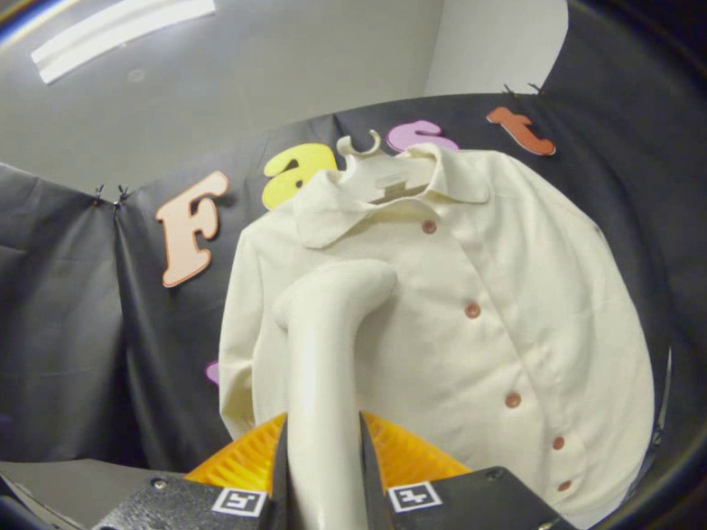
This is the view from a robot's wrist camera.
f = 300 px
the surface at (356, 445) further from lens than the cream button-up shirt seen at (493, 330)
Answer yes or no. no
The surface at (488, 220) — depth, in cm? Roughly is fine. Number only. 30
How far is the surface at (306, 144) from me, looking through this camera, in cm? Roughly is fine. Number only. 82
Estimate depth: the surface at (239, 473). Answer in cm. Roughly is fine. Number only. 7
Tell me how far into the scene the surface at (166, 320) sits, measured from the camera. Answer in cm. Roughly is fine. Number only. 64
